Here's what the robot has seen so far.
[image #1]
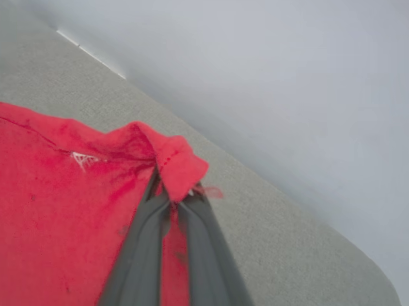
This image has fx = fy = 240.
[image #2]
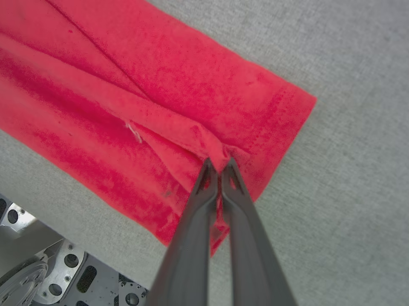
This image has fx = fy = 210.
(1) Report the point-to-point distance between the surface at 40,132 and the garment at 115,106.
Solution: 6.3 cm.
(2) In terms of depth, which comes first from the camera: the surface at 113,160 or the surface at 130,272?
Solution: The surface at 113,160.
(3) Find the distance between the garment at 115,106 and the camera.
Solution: 12.9 cm.
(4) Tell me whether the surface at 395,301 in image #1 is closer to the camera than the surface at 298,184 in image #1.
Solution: Yes.
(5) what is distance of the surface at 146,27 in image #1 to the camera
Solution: 47.6 cm.
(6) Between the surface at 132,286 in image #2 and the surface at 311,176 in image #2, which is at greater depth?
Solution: The surface at 132,286 in image #2.
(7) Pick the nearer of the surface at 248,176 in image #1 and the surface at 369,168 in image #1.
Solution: The surface at 248,176 in image #1.
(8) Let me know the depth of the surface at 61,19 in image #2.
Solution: 13.2 cm.
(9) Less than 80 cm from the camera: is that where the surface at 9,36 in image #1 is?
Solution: Yes.
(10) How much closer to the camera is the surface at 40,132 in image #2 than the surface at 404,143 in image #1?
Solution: 25.9 cm.
